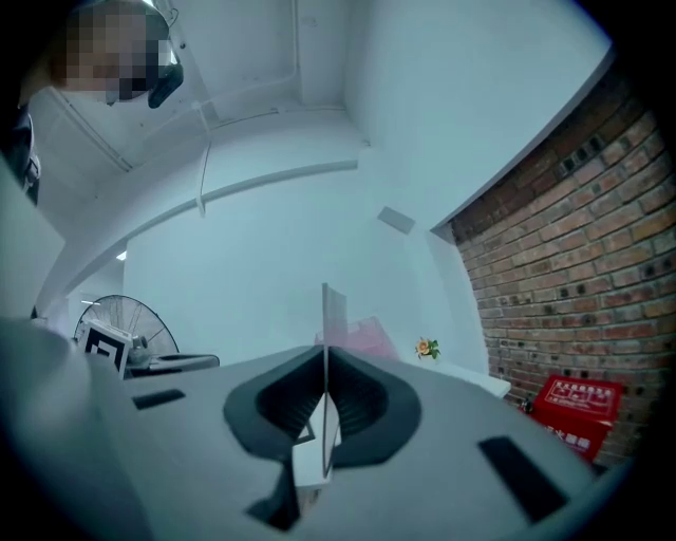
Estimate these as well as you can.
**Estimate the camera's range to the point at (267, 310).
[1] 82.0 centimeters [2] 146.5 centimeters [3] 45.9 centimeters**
1

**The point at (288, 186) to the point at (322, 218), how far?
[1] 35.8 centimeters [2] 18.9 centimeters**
1

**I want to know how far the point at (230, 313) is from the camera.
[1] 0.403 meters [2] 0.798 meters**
2

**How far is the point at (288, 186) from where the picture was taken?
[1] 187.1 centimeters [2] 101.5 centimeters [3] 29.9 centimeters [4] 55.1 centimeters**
2

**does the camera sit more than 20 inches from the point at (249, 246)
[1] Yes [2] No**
1

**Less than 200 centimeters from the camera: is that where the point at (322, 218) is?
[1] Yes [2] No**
1

